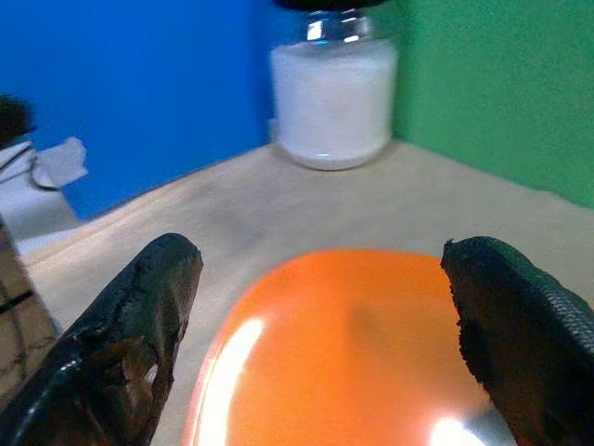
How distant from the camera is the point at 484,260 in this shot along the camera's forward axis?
0.268ft

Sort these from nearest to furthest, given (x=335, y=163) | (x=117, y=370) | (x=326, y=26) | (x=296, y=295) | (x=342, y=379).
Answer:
(x=117, y=370) < (x=342, y=379) < (x=296, y=295) < (x=326, y=26) < (x=335, y=163)

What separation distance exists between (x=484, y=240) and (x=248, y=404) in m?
0.140

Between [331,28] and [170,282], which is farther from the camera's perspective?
[331,28]

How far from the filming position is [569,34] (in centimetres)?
23.9

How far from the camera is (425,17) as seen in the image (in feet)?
0.985

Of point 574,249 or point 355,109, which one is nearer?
point 574,249

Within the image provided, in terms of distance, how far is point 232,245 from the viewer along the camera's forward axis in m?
0.271

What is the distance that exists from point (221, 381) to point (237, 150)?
0.249 meters

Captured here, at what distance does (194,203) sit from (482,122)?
0.247m

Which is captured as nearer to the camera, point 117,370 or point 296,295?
point 117,370

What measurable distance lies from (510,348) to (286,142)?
291 mm

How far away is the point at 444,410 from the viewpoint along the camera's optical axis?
0.170 meters

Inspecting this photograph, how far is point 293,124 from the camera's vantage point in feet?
1.068

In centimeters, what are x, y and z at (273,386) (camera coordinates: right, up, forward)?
(-1.2, -8.2, 18.4)

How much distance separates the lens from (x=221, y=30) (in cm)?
32.7

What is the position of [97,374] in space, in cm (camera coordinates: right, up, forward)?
(-3.1, -2.4, 5.8)

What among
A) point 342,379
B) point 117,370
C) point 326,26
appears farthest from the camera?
point 326,26

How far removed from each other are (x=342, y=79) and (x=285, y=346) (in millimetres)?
207

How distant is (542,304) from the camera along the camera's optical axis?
0.216 feet

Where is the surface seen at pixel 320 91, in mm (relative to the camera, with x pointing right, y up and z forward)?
(19, 102, 302)

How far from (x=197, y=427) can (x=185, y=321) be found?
4.39 inches

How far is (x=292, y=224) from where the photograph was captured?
287mm
